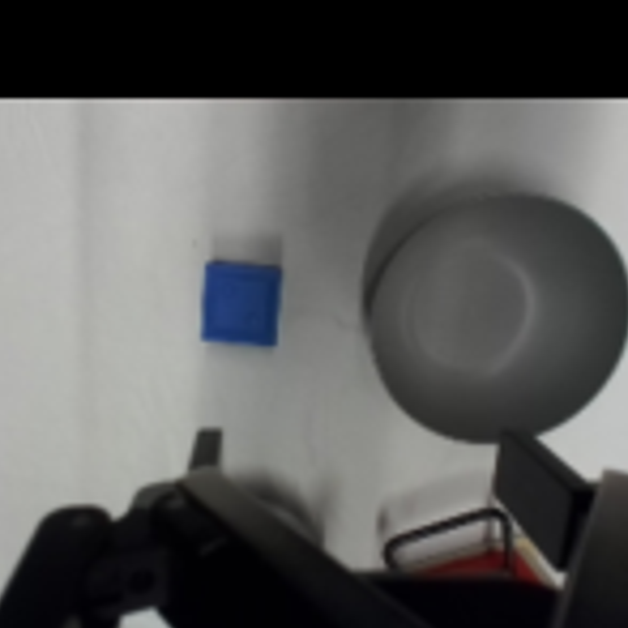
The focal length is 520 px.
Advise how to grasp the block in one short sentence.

Line the jaws up with two opposite flat sides and close them gently.

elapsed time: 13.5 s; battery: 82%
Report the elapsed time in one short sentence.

The elapsed time is 13.5 s.

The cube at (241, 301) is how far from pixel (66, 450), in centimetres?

Around 21.9 cm, point to point.

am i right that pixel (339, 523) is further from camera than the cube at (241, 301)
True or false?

True

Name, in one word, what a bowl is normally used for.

Holding

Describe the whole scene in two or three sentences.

A blue block and a round grey bowl sit on a pale surface, seen from above. Dark gripper parts fill the lower part of the view, with something red and a dark looped shape partly visible behind them. A plain black band runs across the top of the picture.

